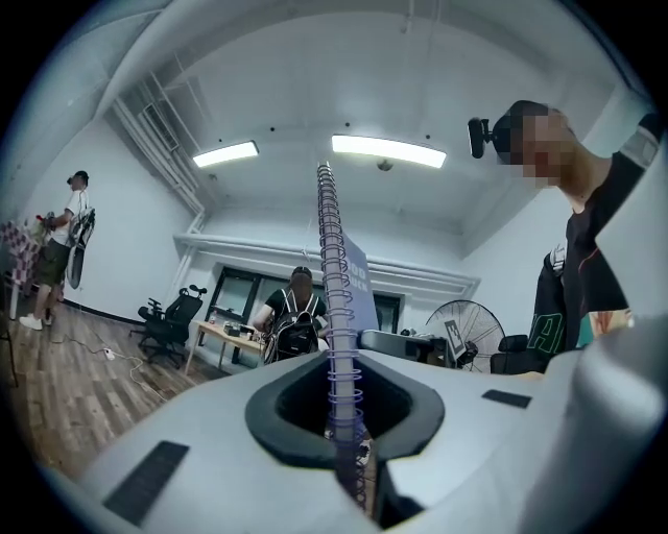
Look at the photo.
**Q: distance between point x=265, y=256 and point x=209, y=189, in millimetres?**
2073 millimetres

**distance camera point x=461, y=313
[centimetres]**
96.5 centimetres

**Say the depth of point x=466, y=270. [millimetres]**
2230 millimetres

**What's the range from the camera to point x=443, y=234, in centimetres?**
256.9 centimetres

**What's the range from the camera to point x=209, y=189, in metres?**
2.592 metres

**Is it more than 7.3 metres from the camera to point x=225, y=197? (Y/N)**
N

